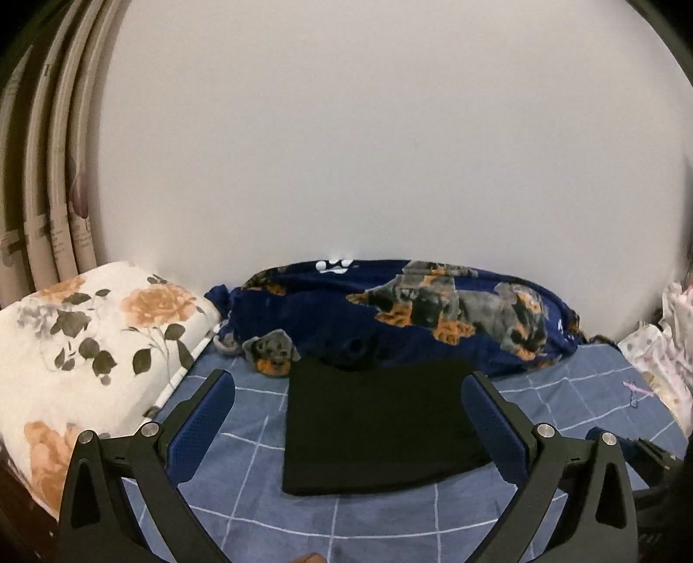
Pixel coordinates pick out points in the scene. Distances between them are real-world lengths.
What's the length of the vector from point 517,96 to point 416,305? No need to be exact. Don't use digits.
Fifty-five centimetres.
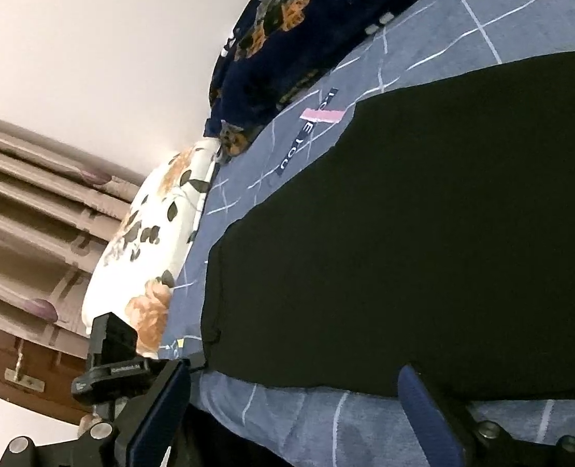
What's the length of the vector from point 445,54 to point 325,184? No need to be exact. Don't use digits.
Seventeen centimetres.
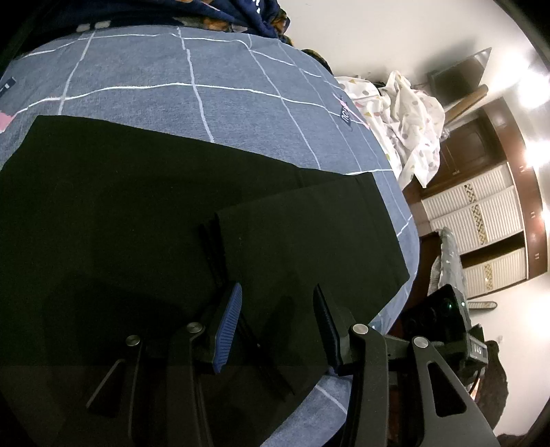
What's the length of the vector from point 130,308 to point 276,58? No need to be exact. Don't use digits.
Forty-two centimetres.
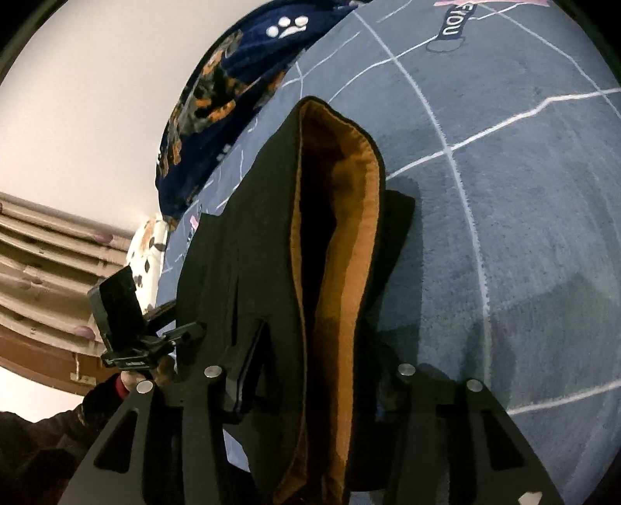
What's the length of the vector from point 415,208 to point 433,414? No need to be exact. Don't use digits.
Nine centimetres.
